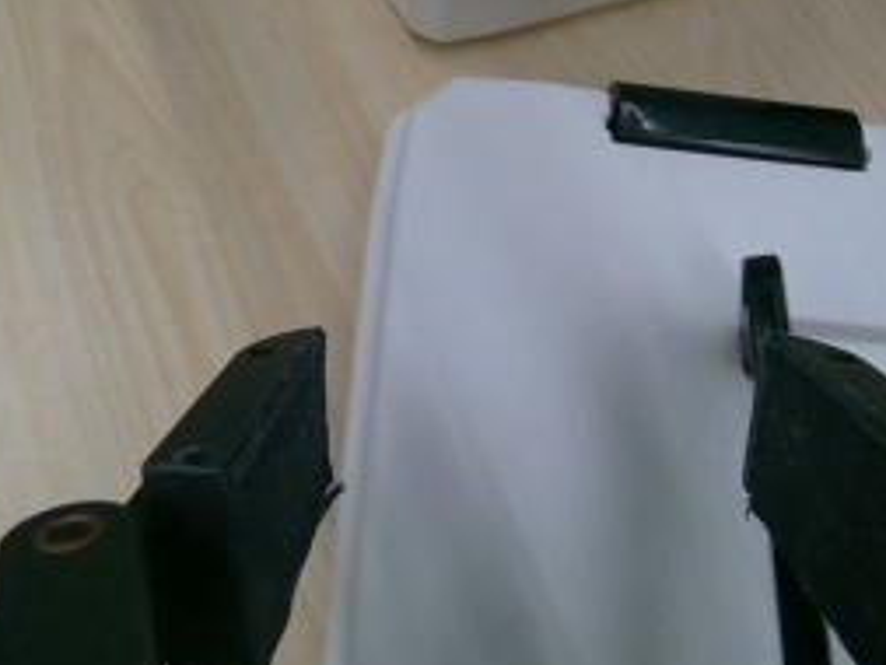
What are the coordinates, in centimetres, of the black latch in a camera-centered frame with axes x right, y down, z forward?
6.9, -5.1, 19.2

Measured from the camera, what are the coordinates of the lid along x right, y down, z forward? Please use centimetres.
2.9, 2.3, 16.2

